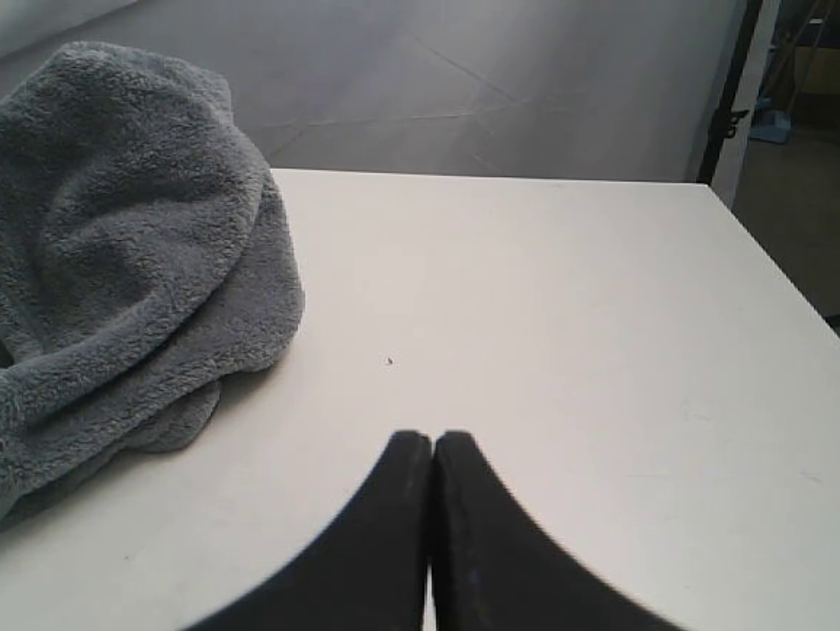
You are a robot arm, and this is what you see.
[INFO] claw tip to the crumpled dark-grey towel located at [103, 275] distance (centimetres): 27.5
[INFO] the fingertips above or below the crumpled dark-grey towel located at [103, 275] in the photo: below
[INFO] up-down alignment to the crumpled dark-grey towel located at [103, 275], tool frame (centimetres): down by 2.6
